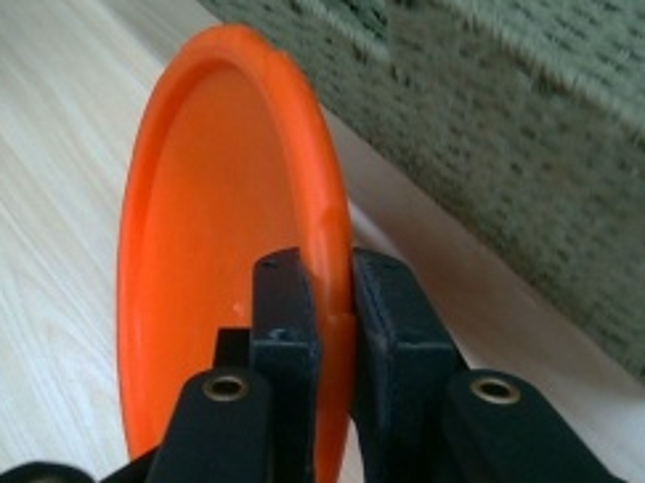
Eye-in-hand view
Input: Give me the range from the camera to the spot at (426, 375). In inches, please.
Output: 2.9
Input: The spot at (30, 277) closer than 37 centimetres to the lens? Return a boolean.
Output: true
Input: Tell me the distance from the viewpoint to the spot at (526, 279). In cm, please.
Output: 25.6
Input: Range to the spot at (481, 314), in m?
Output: 0.255
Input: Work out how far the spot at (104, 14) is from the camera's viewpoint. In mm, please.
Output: 354
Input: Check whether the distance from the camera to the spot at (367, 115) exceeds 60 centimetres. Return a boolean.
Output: false
